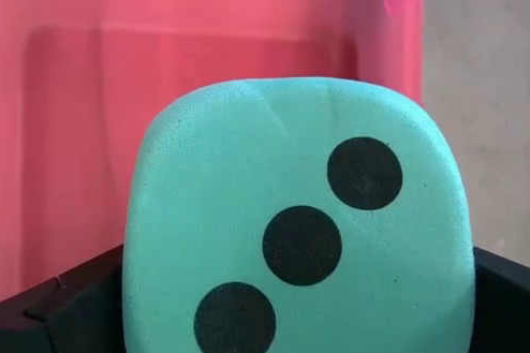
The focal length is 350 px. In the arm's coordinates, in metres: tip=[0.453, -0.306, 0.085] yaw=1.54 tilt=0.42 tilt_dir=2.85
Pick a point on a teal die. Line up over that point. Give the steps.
Teal die: at (298, 258)
Going straight down, the gripper lands at: (295, 252)
Offset right in the picture ≈ -0.006 m
Offset up in the picture ≈ 0.003 m
Picture right, in the arm's axes = (cos(yaw), sin(yaw)) = (cos(1.54), sin(1.54)) = (0.031, 1.000)
Picture up, in the arm's axes = (-sin(yaw), cos(yaw)) = (-1.000, 0.031)
Move = offset right × picture right + offset up × picture up = -0.006 × (0.031, 1.000) + 0.003 × (-1.000, 0.031) = (-0.003, -0.006) m
Goal = tip + move = (0.453, -0.306) + (-0.003, -0.006) = (0.450, -0.312) m
Distance to move = √((-0.003)² + (-0.006)²) = 0.007 m
Already lined up (within 0.02 m)? 0.007 < 0.02, so yes
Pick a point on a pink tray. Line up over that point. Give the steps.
Pink tray: at (53, 74)
Going straight down, the gripper lands at: (295, 252)
Offset right in the picture ≈ -0.110 m
Offset up in the picture ≈ 0.082 m
Picture right, in the arm's axes = (cos(yaw), sin(yaw)) = (cos(1.54), sin(1.54)) = (0.031, 1.000)
Picture up, in the arm's axes = (-sin(yaw), cos(yaw)) = (-1.000, 0.031)
Move = offset right × picture right + offset up × picture up = -0.110 × (0.031, 1.000) + 0.082 × (-1.000, 0.031) = (-0.085, -0.107) m
Goal = tip + move = (0.453, -0.306) + (-0.085, -0.107) = (0.368, -0.413) m
Distance to move = √((-0.085)² + (-0.107)²) = 0.137 m
Already lined up (within 0.02 m)? 0.137 ≥ 0.02, so no
